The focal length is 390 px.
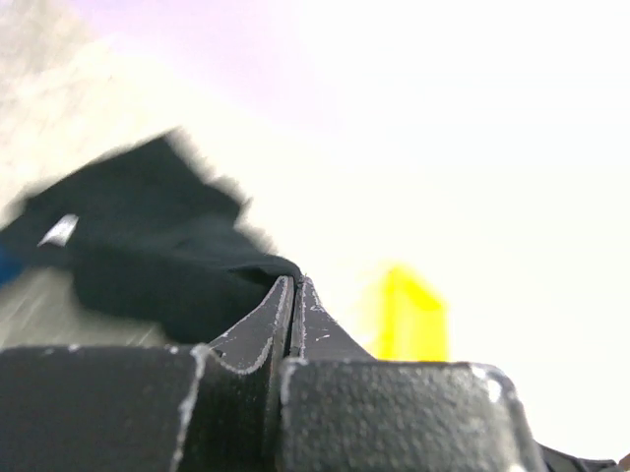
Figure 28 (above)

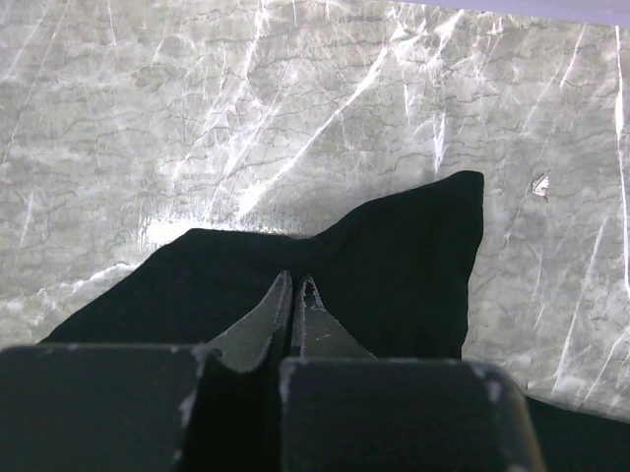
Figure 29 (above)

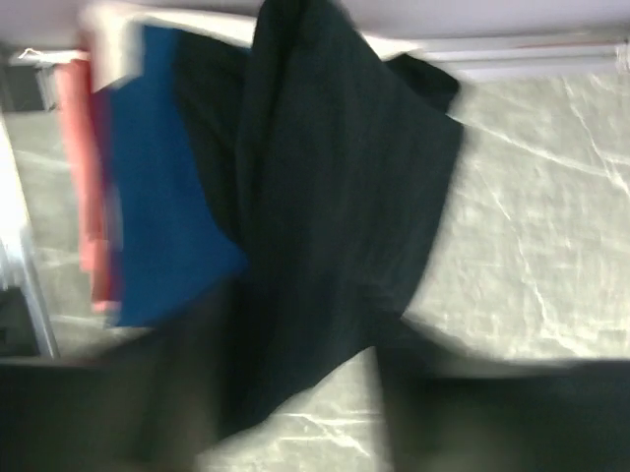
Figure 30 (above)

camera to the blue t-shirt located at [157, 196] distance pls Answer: 0.246m
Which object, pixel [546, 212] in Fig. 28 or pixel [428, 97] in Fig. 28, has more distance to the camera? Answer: pixel [546, 212] in Fig. 28
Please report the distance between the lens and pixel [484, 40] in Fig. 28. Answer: 0.532m
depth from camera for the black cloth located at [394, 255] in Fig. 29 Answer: 0.204m
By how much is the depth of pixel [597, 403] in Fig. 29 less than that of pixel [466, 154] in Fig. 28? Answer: 0.478m
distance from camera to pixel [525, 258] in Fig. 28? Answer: 0.878m
